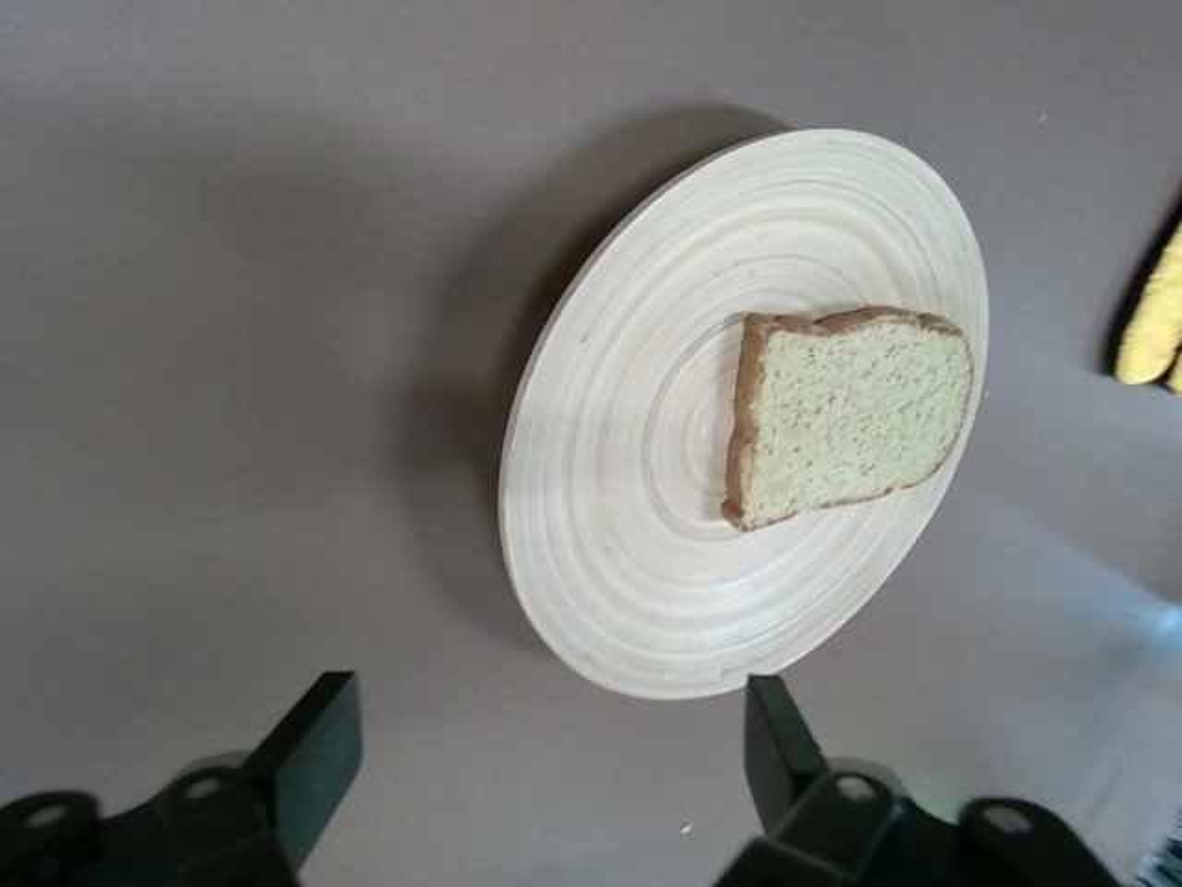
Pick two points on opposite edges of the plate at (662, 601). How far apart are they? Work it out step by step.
Real size ≈ 29.4 cm
Edge pixels: (573, 667), (913, 156)
Apparent size = √((913 - 573)² + (667 - 156)²) = 614 px
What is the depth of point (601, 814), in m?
0.48
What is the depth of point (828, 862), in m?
0.09
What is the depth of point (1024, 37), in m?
0.40
